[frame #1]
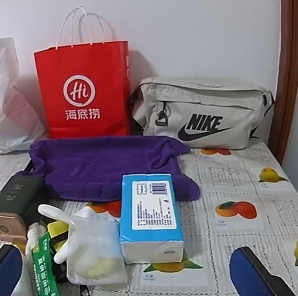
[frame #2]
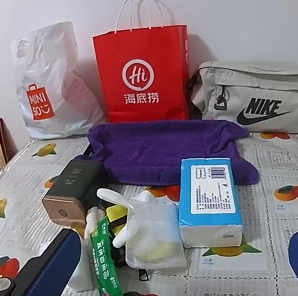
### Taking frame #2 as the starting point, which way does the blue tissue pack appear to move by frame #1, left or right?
left

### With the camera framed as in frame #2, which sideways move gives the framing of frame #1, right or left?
right

